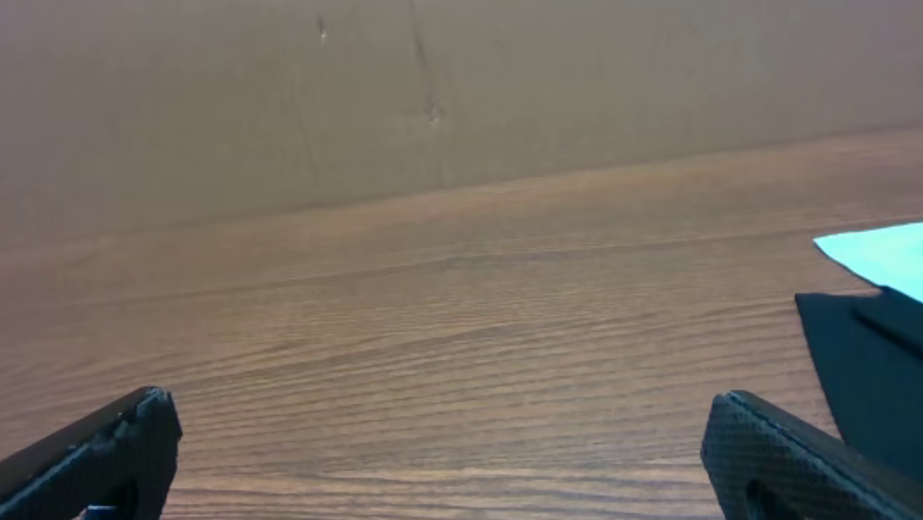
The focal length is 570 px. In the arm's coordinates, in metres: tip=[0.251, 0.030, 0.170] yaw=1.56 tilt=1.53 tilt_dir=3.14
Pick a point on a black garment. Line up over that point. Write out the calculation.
Black garment: at (911, 368)
Going straight down, the gripper lands: below the image
Error right in the image ≈ 0.217 m
Error up in the image ≈ 0.163 m
Image right, in the arm's axes = (cos(yaw), sin(yaw)) = (cos(1.56), sin(1.56)) = (0.011, 1.000)
Image up, in the arm's axes = (-sin(yaw), cos(yaw)) = (-1.000, 0.011)
Move = error right · image right + error up · image up = 0.217 · (0.011, 1.000) + 0.163 · (-1.000, 0.011) = (-0.161, 0.219) m
New position = tip + move = (0.251, 0.030) + (-0.161, 0.219) = (0.090, 0.249) m
Distance to move = √((-0.161)² + 0.219²) = 0.272 m
Already lined up (within 0.02 m)? 0.272 ≥ 0.02, so no
